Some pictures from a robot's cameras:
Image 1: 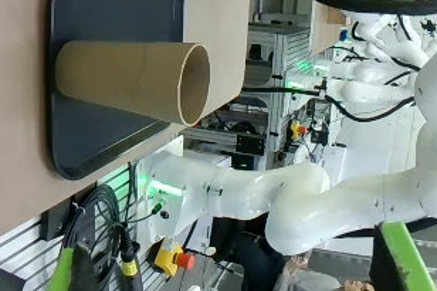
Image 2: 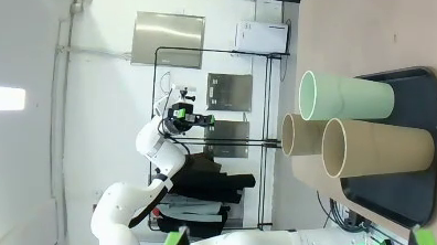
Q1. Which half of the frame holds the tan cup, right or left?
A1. right

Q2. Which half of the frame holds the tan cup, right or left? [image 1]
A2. left

